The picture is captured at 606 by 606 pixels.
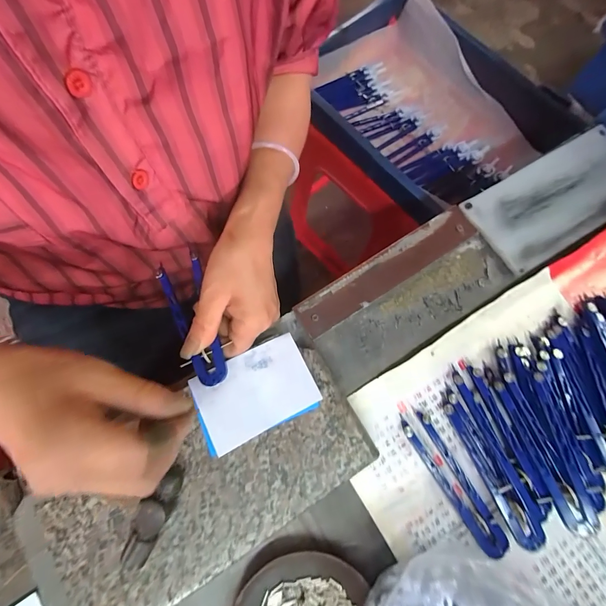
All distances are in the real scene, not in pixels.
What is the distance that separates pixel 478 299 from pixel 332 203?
0.795 metres

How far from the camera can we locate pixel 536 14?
1277mm

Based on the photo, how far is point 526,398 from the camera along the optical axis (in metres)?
0.264

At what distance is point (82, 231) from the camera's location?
0.661 ft

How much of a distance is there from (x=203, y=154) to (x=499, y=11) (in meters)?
1.831

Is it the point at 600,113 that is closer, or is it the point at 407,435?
the point at 407,435

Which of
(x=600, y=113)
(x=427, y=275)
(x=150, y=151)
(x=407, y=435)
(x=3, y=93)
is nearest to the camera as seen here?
(x=3, y=93)

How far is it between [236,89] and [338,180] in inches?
16.20

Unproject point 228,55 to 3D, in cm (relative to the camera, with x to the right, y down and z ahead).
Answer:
(-4.4, -14.7, 18.1)

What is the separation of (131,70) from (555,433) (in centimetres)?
39.1

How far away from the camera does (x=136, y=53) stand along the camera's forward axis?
0.152 m

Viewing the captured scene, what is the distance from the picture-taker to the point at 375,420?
27.5cm

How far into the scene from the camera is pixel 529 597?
0.247 metres

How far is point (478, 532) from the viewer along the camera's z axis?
9.73 inches

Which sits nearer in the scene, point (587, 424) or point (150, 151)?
point (150, 151)

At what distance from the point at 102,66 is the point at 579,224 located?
420mm

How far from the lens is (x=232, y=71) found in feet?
0.623

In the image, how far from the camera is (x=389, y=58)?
0.590 metres

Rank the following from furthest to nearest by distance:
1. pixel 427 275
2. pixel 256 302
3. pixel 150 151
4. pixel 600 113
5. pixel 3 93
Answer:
pixel 600 113 > pixel 427 275 > pixel 256 302 > pixel 150 151 > pixel 3 93

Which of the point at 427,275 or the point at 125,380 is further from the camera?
the point at 427,275

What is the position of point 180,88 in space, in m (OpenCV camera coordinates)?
(-0.074, -0.129, 0.183)

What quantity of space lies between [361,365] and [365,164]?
0.366 metres

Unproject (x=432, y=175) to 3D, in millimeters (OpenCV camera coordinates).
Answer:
(221, -217, 519)
